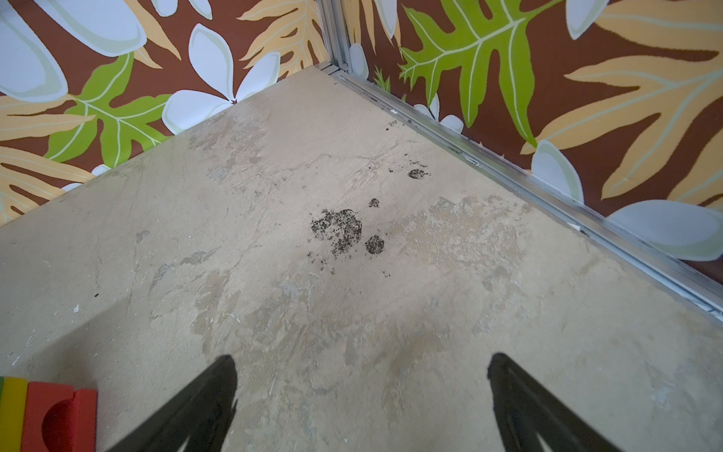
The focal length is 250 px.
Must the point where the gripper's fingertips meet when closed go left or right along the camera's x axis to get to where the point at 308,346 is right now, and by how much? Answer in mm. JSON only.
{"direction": "left", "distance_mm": 41}

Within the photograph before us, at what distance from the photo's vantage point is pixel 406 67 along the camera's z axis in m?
0.403

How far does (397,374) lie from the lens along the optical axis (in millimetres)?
183

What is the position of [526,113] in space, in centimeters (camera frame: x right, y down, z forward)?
(18.4, -11.5, 28.2)

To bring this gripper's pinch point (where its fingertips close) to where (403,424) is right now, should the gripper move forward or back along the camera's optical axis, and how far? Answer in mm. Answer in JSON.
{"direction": "forward", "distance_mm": 73}

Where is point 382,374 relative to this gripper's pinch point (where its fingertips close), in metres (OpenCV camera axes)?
(0.016, 0.052, 0.090)

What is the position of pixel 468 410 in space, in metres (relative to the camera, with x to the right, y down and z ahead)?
(0.070, 0.114, 0.166)

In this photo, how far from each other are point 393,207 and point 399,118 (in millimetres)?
145

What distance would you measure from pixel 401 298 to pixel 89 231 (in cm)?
39.5

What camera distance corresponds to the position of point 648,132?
0.677 ft

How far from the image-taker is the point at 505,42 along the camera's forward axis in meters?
0.259

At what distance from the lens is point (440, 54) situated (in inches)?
13.21

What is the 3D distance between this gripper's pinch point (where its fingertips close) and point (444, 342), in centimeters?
11.9

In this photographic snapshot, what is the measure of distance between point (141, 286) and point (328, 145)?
0.830ft

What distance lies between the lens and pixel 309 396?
18.4 cm

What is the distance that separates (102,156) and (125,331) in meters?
0.328

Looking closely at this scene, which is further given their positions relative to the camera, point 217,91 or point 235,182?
point 217,91

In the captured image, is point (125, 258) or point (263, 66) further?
point (263, 66)

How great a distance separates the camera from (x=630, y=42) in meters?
0.187

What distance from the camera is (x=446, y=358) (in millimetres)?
184

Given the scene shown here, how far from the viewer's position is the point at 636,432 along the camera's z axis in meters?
0.149

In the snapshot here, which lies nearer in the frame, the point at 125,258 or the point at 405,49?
the point at 125,258

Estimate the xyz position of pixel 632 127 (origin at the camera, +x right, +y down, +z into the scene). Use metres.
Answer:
(0.227, -0.076, 0.212)

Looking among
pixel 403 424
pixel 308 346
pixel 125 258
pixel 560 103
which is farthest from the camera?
pixel 125 258

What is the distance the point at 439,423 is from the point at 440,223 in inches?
5.87

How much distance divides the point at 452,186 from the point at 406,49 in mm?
240

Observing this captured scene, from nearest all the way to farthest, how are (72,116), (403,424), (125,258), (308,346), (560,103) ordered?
(403,424)
(308,346)
(560,103)
(125,258)
(72,116)
